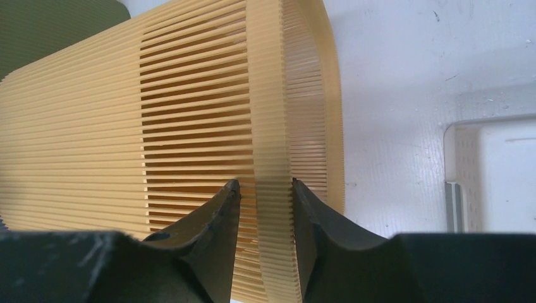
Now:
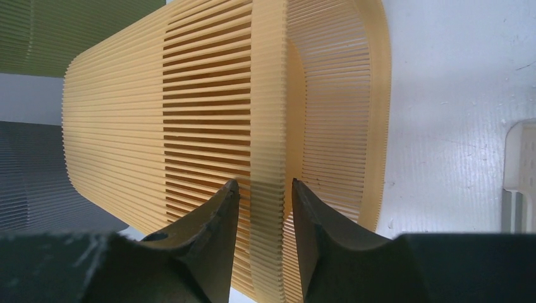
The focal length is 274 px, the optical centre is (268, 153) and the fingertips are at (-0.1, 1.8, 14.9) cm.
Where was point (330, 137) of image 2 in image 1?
[295, 144]
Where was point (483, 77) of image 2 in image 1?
[421, 87]
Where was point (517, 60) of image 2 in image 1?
[445, 72]
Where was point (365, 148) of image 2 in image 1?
[325, 153]
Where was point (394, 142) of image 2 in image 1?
[352, 147]
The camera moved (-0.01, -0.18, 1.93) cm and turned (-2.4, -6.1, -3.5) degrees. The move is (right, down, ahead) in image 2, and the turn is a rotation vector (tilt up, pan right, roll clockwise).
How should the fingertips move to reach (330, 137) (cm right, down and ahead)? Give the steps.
Match in image 1: (295, 144)
Lens distortion: small
Corrected for the turn = (295, 144) rotated by (2.4, 6.1, 3.5) degrees = (326, 135)
Shift in x = 326 - 330 = -4 px, too small to triangulate
Depth by eye: about 33.0 cm
Right of the camera = (x - centre x) * depth / focal length = (330 - 268) * 33.0 / 274 = 7.5 cm
Down from the camera = (y - centre y) * depth / focal length = (137 - 153) * 33.0 / 274 = -1.9 cm
Offset = (right, down, depth) - fingertips = (7.5, -1.9, 33.0) - (-0.1, 1.8, 14.9) = (7.6, -3.7, 18.1) cm
Is that point where the fingertips would close? no
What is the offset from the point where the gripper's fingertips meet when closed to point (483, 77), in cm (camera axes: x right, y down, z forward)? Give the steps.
Match in image 1: (421, 87)
Lens distortion: small
Corrected for the turn = (421, 87) rotated by (2.4, 6.1, 3.5) degrees = (468, 81)
Shift in x = 468 - 483 = -15 px
Pixels from centre = 468 - 268 = 200 px
Depth = (focal length * move right - pixels from centre * move ahead) / shift = (274 * (-0.01) - 200 * 1.93) / (-15) = (-2.74 - 386) / (-15) = -388.74 / (-15) = 25.9 cm
Right of the camera: about 20.6 cm
Down from the camera: about -7.3 cm
Offset = (right, down, depth) - fingertips = (20.6, -7.3, 25.9) - (-0.1, 1.8, 14.9) = (20.7, -9.1, 11.0) cm
Is that point where the fingertips would close? no
